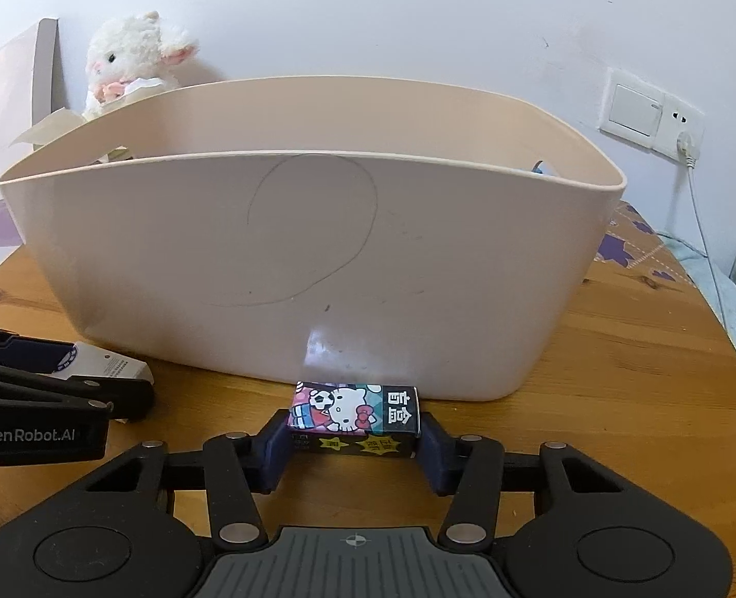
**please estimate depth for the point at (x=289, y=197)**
~10.2 centimetres

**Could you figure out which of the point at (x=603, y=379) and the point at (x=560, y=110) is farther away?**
the point at (x=560, y=110)

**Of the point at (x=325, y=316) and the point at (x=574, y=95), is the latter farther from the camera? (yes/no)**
yes

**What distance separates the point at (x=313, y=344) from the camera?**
~14.7 centimetres

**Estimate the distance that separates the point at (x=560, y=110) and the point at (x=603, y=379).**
~35.6 centimetres

